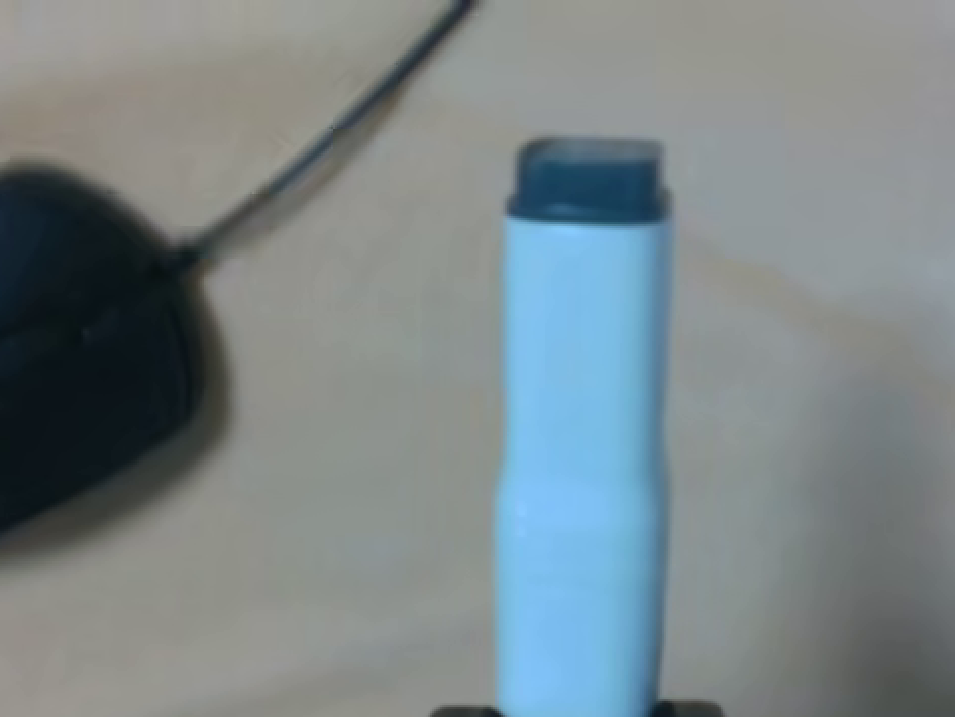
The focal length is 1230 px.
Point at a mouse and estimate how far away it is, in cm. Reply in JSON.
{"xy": [39, 314], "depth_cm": 23.9}
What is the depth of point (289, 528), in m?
0.263
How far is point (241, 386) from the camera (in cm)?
25.1
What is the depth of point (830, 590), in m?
0.262
